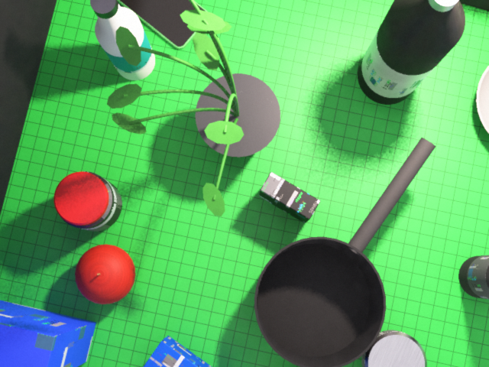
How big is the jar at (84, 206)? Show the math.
Actual size ≈ 7.6 cm
Endpoints: (75, 226), (100, 176)
Size in pixels = √((100 - 75)² + (226 - 176)²) = 56 px
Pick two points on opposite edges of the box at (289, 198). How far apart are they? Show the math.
Actual size ≈ 7.5 cm
Endpoints: (264, 183), (313, 212)
Size in pixels = √((313 - 264)² + (212 - 183)²) = 57 px
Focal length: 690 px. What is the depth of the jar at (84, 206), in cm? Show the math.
Distance from the camera = focal length × actual size / size in pixels = 690 × 7.6 / 56 = 93.6 cm
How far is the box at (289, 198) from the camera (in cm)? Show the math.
Distance from the camera = focal length × actual size / size in pixels = 690 × 7.5 / 57 = 90.8 cm
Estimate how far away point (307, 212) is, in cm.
92.2
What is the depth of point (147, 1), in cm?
103.7
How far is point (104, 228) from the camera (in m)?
0.991
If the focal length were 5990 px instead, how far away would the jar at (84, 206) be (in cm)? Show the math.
Distance from the camera = focal length × actual size / size in pixels = 5990 × 7.6 / 56 = 812.9 cm
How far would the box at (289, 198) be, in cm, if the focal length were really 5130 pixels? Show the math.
Distance from the camera = focal length × actual size / size in pixels = 5130 × 7.5 / 57 = 675.0 cm
